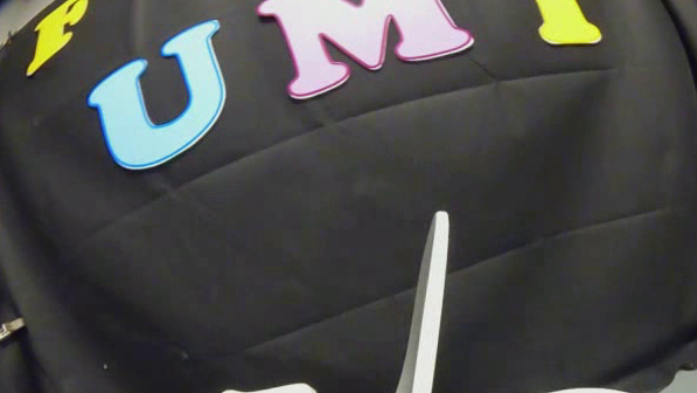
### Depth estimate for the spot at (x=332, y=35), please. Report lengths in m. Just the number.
0.705

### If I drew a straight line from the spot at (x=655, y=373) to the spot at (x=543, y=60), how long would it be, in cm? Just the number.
99.3

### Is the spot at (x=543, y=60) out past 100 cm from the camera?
No

